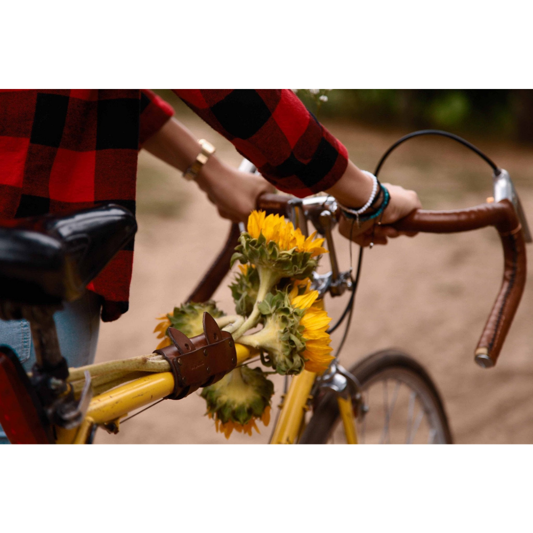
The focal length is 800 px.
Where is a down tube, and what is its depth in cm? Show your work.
Pixel: (293, 409)
Opposite edges: (281, 443), (307, 370)
Span in pixels = sqrt((307 - 281)**2 + (443 - 370)**2) = 77 px
True span ~ 10.8 cm
Depth = focal length * true span / span in pixels = 800 * 10.8 / 77 = 112.2 cm
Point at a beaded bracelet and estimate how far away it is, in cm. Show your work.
Pixel: (368, 216)
Opposite edges: (347, 218), (390, 198)
Span in pixels = sqrt((390 - 347)**2 + (218 - 198)**2) = 47 px
True span ~ 6.0 cm
Depth = focal length * true span / span in pixels = 800 * 6.0 / 47 = 102.1 cm
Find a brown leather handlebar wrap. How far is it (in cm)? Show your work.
Pixel: (510, 262)
Opposite edges: (465, 209), (497, 358)
Span in pixels = sqrt((497 - 465)**2 + (358 - 209)**2) = 152 px
True span ~ 19.6 cm
Depth = focal length * true span / span in pixels = 800 * 19.6 / 152 = 103.2 cm
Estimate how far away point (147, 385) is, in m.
0.78
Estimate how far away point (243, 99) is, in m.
0.86
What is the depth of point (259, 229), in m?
0.90
